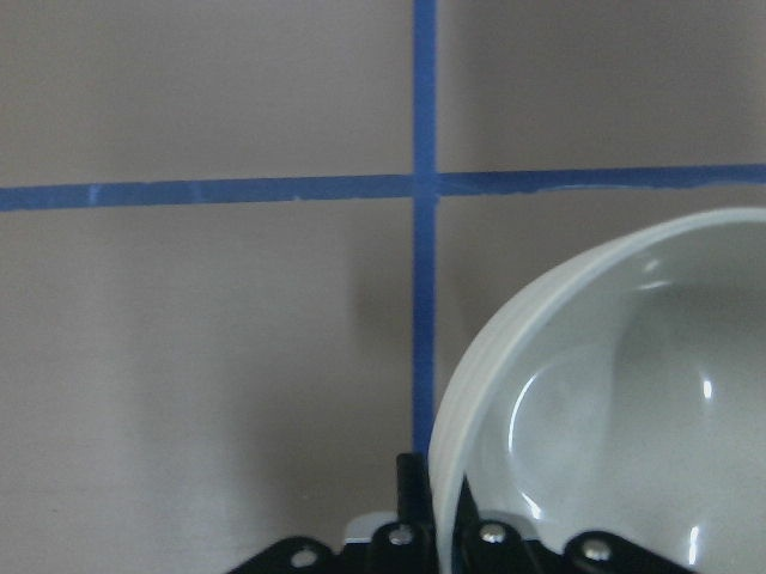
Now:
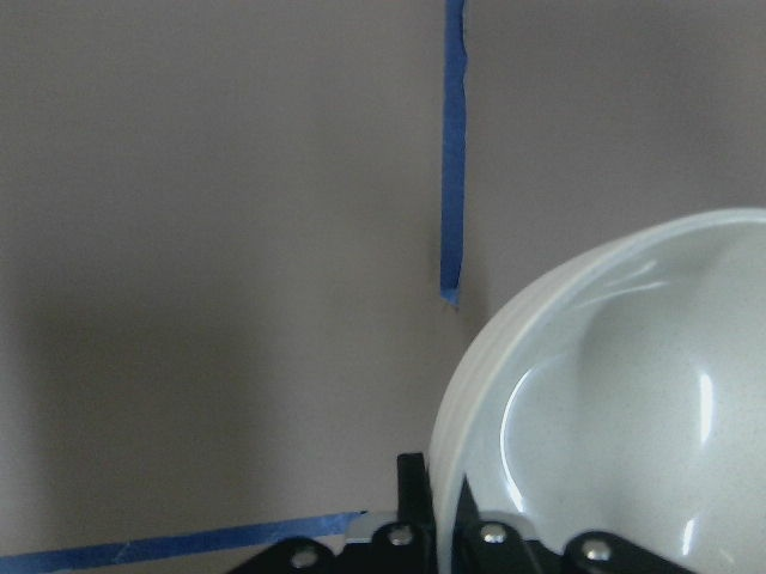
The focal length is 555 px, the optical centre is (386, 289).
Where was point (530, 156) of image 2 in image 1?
out of view
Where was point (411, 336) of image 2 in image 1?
out of view
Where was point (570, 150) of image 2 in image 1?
out of view
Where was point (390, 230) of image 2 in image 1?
out of view
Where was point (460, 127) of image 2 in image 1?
out of view
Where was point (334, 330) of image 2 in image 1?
out of view
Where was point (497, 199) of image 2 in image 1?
out of view
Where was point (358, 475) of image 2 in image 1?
out of view
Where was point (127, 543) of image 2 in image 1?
out of view
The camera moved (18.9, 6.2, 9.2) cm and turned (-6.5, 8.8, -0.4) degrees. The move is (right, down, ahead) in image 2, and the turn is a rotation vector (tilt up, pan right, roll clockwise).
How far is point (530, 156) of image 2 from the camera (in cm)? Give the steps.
Same point in image 1: out of view, so can't triangulate
Depth ≈ 22.0 cm
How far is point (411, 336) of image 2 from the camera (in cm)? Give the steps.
Same point in image 1: out of view, so can't triangulate
Depth ≈ 22.3 cm
